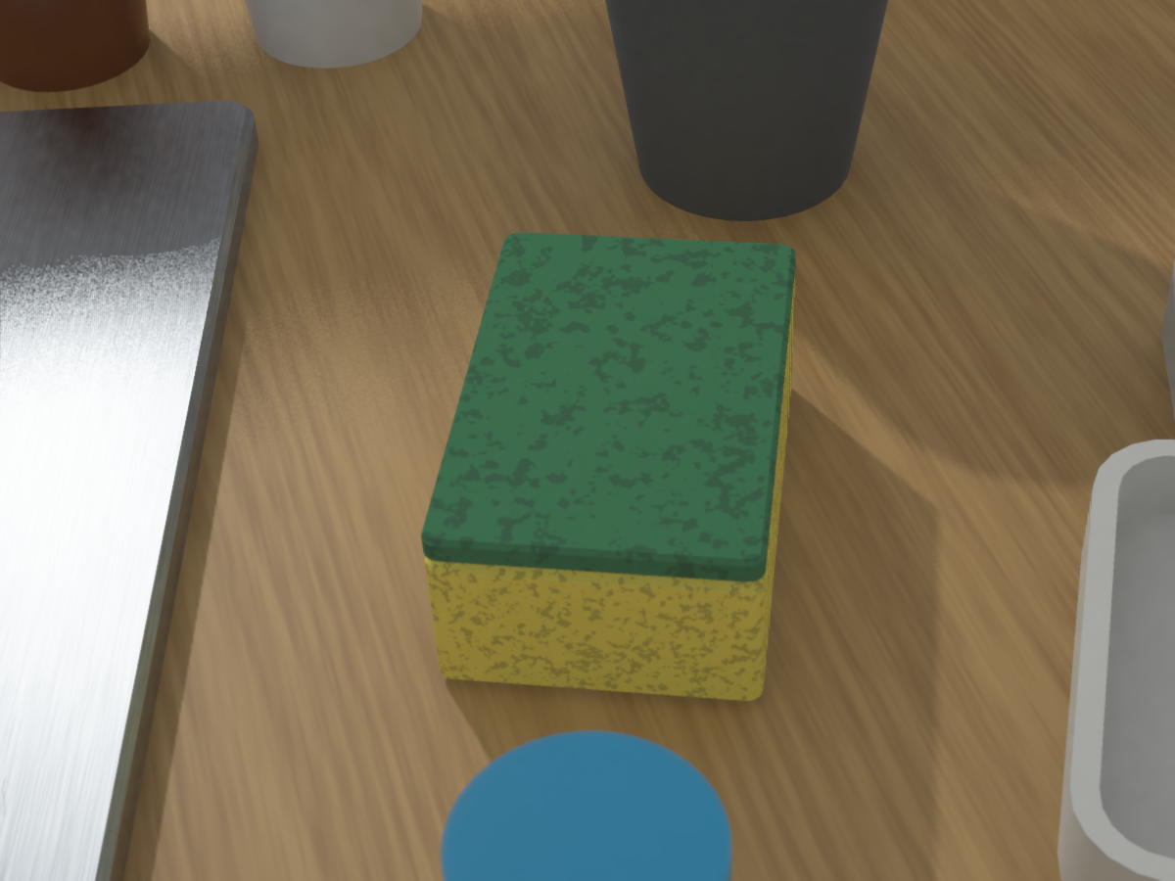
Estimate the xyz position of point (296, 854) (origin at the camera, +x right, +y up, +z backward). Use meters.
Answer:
(-0.054, -0.077, -0.370)

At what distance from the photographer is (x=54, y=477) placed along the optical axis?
433mm

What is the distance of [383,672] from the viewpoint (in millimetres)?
402

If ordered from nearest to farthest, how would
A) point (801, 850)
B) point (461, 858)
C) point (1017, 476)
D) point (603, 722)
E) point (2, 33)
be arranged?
point (461, 858) → point (801, 850) → point (603, 722) → point (1017, 476) → point (2, 33)

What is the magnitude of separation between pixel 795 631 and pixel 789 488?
43 mm

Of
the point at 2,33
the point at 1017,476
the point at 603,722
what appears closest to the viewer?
the point at 603,722

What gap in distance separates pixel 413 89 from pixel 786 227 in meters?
0.125

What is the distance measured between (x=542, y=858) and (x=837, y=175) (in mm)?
339

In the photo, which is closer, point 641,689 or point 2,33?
point 641,689

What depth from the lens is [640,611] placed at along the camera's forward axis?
37.7cm

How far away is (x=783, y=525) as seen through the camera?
429mm

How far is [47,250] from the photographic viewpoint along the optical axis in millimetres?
496

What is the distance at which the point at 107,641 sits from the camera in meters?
0.396

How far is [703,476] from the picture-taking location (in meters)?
0.383

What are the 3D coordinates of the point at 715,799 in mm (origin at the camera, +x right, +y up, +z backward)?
(13, -38, -208)

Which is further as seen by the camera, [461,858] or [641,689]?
[641,689]

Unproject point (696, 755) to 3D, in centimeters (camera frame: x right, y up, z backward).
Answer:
(2.1, -6.1, -38.3)

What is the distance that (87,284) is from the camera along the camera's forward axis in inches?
19.09

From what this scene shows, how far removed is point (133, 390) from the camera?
1.489 ft

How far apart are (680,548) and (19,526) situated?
0.148 metres

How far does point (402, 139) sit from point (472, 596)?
205mm

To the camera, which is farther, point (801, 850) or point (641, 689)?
point (641, 689)

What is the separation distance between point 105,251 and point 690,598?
0.658 ft
